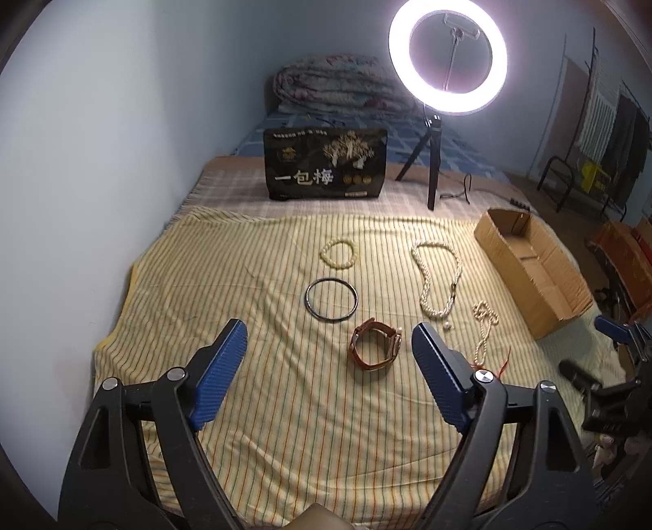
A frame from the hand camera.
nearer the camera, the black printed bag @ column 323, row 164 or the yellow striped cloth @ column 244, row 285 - the yellow striped cloth
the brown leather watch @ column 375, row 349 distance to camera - 284 mm
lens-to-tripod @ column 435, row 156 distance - 470 mm
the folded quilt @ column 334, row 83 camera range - 976 mm
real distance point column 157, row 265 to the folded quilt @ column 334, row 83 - 1090 mm
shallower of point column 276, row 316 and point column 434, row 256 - point column 276, row 316
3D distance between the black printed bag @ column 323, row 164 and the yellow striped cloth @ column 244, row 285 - 272 mm
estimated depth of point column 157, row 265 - 338 mm
